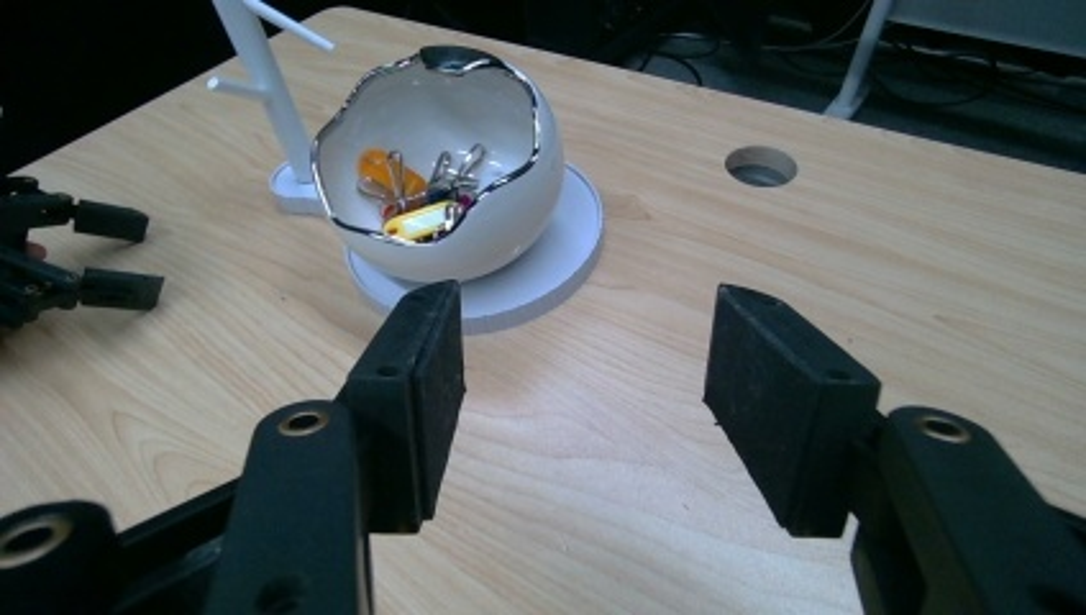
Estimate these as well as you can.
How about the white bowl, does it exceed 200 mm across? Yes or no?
no

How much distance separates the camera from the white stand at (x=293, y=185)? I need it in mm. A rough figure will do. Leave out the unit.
408

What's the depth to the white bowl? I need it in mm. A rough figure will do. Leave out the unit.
351

